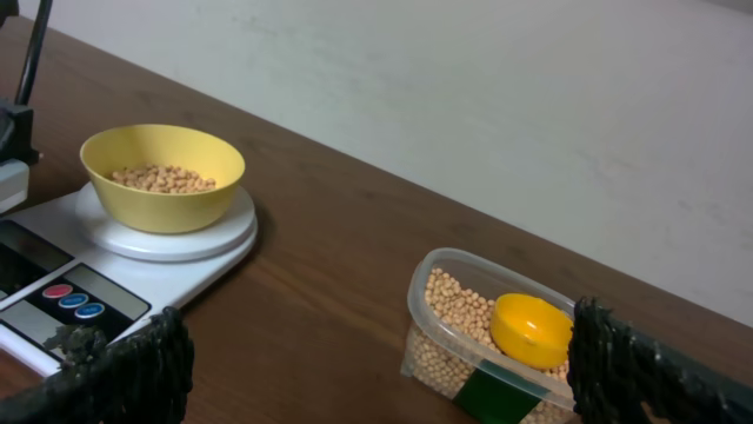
- Along the approach direction, how far is the yellow scoop near (532, 328) past the fingertips?
A. 0.156 m B. 0.242 m C. 0.374 m
- A. 0.156 m
- Which way should I jog the tool to line it up with the yellow scoop near (532, 328), left or right?
A. left B. right
- B. right
- For the white scale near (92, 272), what's the left/right correction for the gripper?
A. 0.206 m to the left B. 0.206 m to the right
- A. 0.206 m to the left
